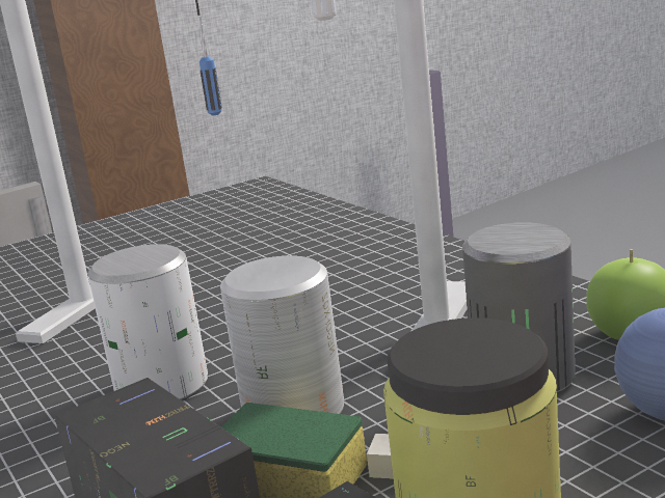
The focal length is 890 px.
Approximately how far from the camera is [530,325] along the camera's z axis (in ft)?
1.979

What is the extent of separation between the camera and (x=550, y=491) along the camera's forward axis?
438 millimetres

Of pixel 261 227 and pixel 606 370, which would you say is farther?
pixel 261 227

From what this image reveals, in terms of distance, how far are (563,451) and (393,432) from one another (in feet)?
0.564

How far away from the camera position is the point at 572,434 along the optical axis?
1.906 feet

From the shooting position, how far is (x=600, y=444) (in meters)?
0.566

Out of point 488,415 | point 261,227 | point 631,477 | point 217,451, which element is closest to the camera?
point 488,415

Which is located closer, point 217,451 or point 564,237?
point 217,451

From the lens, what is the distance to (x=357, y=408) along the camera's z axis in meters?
0.646

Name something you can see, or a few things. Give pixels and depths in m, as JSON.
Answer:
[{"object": "can", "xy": [283, 334], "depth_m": 0.589}, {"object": "screwdriver", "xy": [209, 77], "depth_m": 0.742}, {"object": "sponge", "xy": [299, 448], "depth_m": 0.536}]

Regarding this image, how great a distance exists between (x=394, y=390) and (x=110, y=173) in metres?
2.368

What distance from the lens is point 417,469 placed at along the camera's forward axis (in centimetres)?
43.1

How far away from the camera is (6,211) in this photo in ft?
6.141

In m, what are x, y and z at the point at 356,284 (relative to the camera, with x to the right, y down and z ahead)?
(0.024, 0.035, 0.872)

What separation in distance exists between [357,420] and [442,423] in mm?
151

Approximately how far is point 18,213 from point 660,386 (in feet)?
5.255

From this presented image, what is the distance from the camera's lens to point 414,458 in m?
0.430

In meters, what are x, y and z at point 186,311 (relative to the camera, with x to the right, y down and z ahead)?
(-0.110, 0.047, 0.675)
